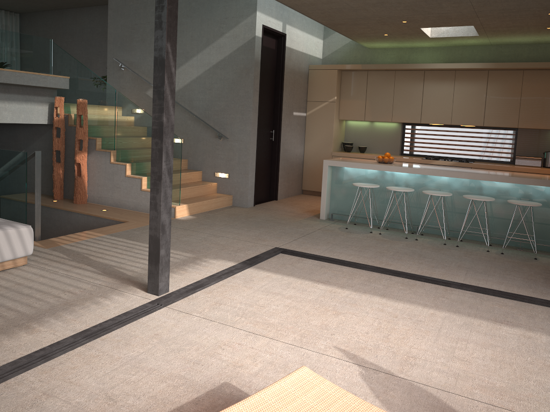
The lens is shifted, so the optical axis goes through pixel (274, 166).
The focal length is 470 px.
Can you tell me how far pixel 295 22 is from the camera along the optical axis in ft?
28.3

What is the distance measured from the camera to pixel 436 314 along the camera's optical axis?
3.76 metres

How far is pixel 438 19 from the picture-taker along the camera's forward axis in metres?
6.53

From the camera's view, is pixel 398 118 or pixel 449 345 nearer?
pixel 449 345

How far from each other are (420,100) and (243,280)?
5602mm

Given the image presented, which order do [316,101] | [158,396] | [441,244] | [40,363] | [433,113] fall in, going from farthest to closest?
[316,101] → [433,113] → [441,244] → [40,363] → [158,396]

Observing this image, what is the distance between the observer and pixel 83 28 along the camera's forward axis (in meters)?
13.2

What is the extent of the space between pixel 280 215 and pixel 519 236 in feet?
10.7

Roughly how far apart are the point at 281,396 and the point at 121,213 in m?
5.28

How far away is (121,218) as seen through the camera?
6.53 metres

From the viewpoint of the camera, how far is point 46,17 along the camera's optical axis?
547 inches

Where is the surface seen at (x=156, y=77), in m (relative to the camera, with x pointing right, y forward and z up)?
(-0.92, 3.65, 0.68)

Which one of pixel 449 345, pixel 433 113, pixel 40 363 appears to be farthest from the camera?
pixel 433 113

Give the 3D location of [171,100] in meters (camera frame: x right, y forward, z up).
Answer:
(-0.81, 3.70, 0.52)

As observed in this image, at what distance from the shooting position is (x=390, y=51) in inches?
360

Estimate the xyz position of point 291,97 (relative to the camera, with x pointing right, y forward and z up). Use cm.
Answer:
(31, 879, 128)

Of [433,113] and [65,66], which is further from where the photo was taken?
[433,113]

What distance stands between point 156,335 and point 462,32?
22.1ft

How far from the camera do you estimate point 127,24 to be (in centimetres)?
881

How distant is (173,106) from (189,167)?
15.3 feet

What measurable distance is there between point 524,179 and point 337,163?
8.02 feet

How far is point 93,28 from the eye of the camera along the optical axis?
42.6ft
